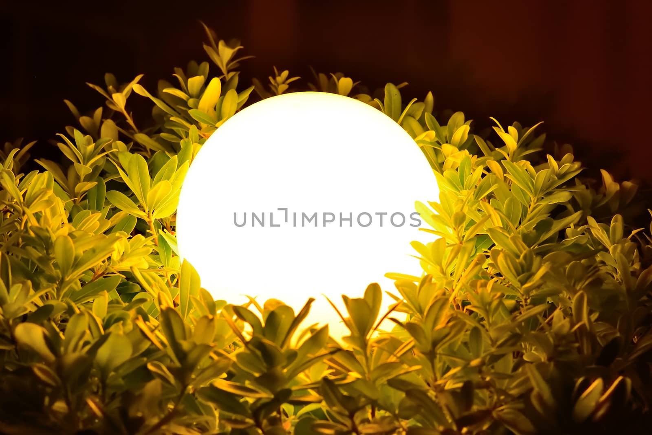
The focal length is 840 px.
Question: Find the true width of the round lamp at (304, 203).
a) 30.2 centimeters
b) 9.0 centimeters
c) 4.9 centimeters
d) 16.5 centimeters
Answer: a

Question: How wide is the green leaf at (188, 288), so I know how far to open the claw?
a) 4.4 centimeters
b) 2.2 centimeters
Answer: b

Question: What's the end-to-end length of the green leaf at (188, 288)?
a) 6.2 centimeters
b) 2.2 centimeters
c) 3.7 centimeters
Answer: a

